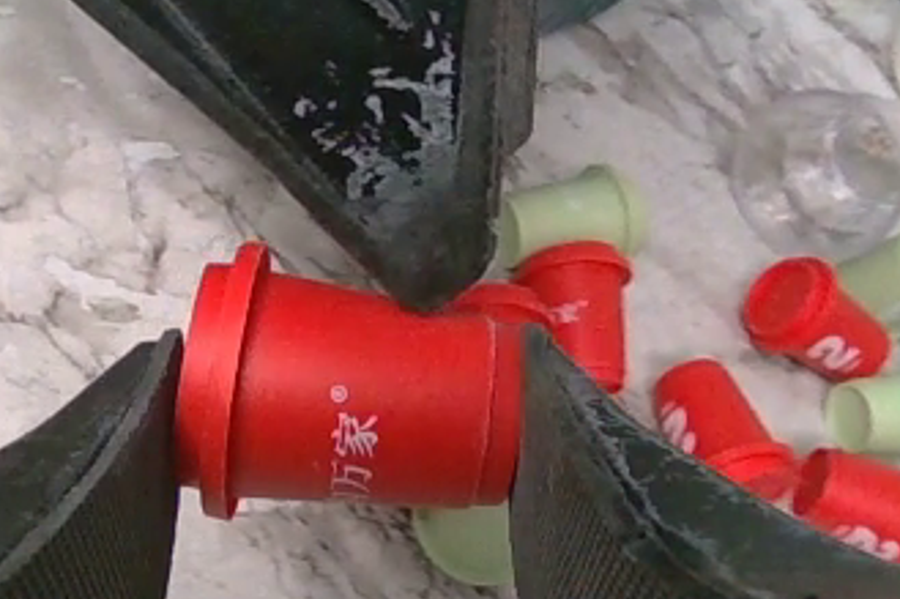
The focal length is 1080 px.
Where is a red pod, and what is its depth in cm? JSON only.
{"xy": [802, 318], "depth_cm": 35.7}
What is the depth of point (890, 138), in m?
0.406
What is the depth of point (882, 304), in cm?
38.5
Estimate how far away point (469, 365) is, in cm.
13.8
